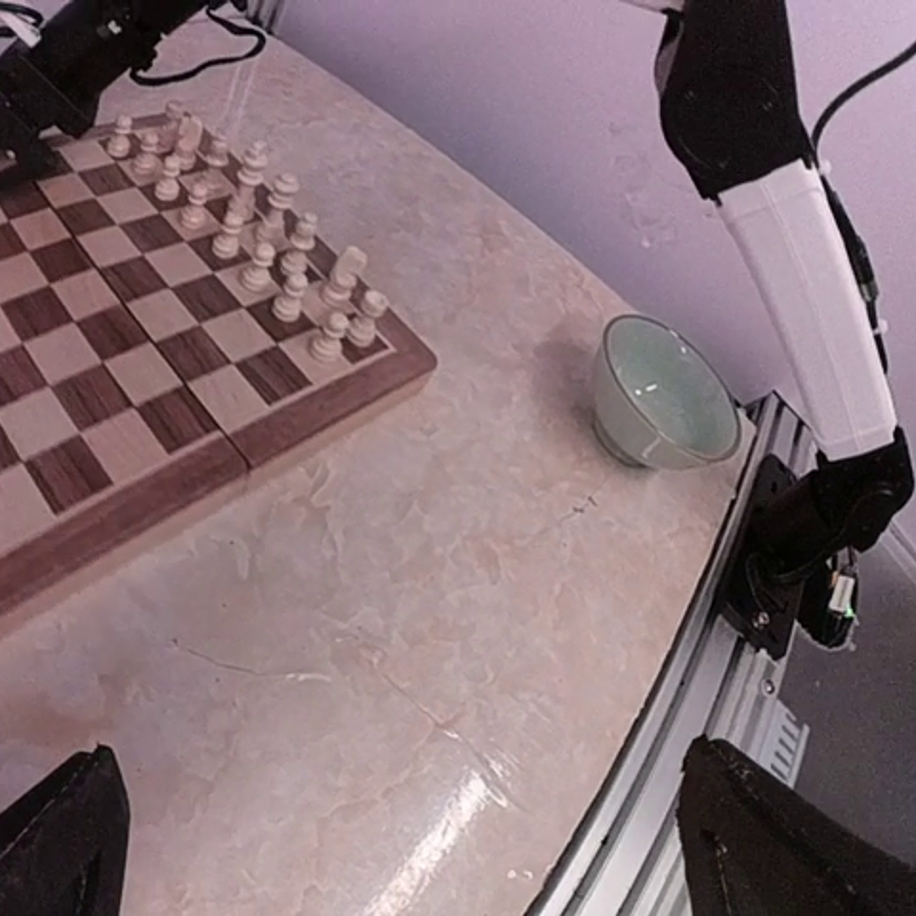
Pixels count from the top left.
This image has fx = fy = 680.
[request] Does reaching the square wooden chessboard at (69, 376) mean moving the hand left or right?
[reply] Left.
[request] Tell me how much farther the gripper must advance to line up with the square wooden chessboard.
[reply] Roughly 218 mm.
